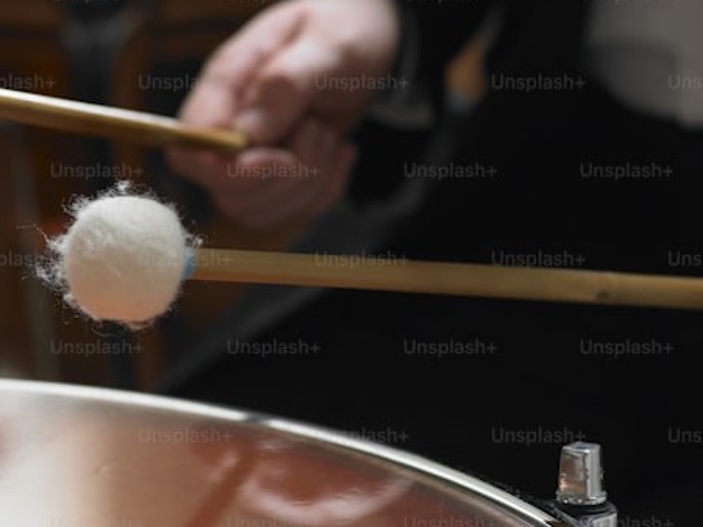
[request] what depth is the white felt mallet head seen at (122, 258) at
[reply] About 81.9 cm
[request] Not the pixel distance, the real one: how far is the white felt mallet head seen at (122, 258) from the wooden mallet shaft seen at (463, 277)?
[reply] About 12.2 cm
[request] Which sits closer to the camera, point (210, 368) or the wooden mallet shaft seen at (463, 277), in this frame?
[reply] The wooden mallet shaft seen at (463, 277)
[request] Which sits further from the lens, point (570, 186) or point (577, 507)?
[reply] Point (570, 186)
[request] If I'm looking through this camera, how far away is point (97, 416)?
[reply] About 90.5 cm
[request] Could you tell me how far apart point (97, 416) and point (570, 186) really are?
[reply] About 32.3 cm
